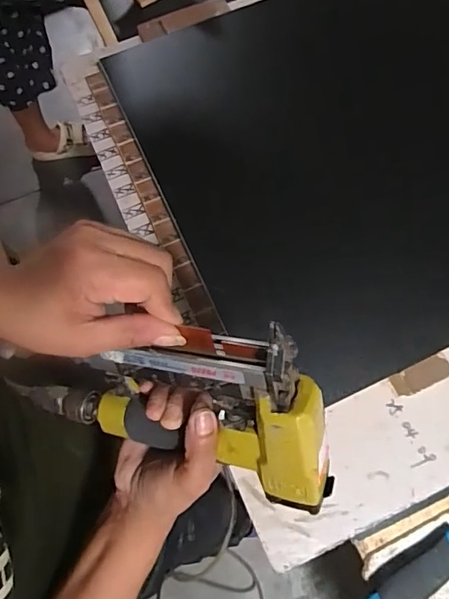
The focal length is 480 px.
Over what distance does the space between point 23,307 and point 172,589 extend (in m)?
1.16

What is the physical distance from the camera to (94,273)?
0.818 ft

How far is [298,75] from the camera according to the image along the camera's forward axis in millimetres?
648

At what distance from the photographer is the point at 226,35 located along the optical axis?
636 millimetres

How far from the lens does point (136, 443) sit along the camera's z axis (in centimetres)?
37.5

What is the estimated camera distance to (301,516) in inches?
19.51

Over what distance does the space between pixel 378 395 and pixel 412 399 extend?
36 millimetres

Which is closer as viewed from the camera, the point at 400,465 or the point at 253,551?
the point at 400,465

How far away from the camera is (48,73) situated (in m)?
1.27

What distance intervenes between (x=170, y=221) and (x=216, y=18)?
1.006 feet

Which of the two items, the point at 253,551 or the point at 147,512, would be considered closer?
the point at 147,512

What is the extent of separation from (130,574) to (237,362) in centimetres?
19.0

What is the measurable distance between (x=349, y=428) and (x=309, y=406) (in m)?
0.27

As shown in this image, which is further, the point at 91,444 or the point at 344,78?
the point at 344,78

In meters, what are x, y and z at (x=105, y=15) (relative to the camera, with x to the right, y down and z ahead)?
(-0.184, -0.441, 0.707)

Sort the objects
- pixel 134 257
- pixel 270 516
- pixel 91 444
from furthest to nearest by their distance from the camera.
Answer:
1. pixel 270 516
2. pixel 91 444
3. pixel 134 257

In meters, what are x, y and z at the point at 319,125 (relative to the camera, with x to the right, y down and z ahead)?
(0.139, -0.257, 0.683)

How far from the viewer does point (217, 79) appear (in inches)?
25.17

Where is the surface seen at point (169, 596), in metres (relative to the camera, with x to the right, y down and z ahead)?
(-0.132, 0.700, 1.182)

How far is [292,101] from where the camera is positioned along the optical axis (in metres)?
0.67

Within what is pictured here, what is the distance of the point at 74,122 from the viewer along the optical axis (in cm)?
143.9

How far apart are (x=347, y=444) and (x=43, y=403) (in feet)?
1.02

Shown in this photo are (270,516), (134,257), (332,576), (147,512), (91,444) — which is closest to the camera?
(134,257)
